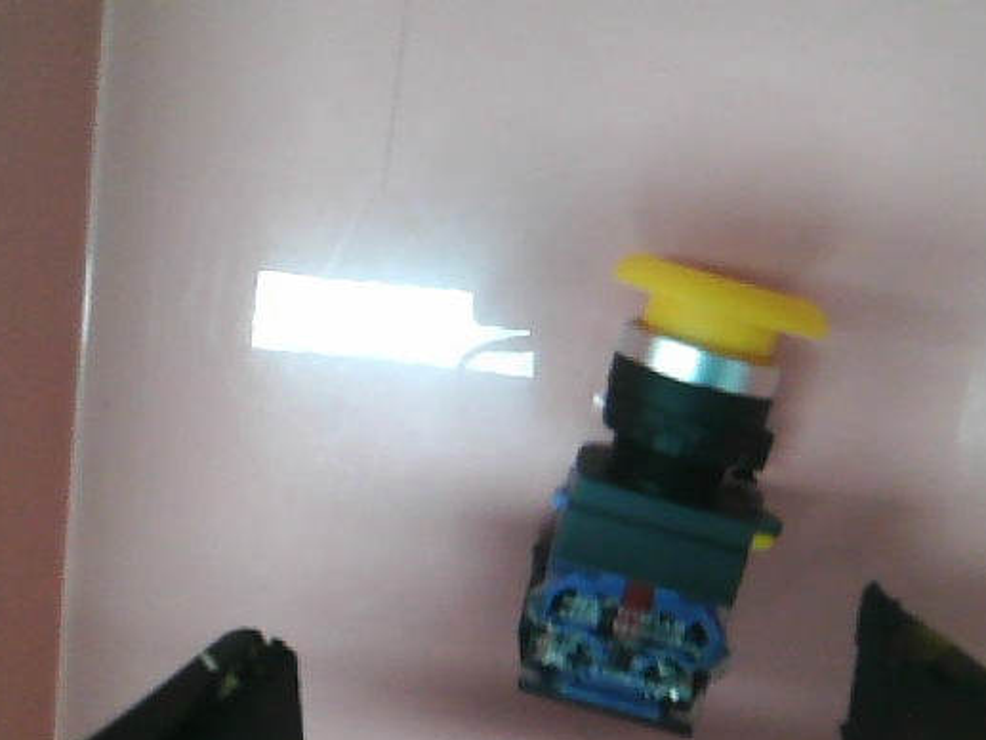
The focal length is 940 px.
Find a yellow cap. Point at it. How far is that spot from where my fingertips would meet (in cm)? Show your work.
Where the fingertips would meet: at (575, 693), depth ≈ 11.7 cm
Yellow cap: at (716, 313), depth ≈ 15.4 cm
Ahead = object depth - fingertip depth = 15.4 - 11.7 = 3.7 cm
Right of the fingertips ≈ 2.4 cm
Down from the fingertips ≈ -5.2 cm
Distance = √(ahead² + right² + down²) = √(3.7² + 2.4² + (-5.2)²) = 6.8 cm
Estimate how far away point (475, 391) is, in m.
0.189
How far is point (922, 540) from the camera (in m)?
0.192
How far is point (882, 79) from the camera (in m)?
0.181
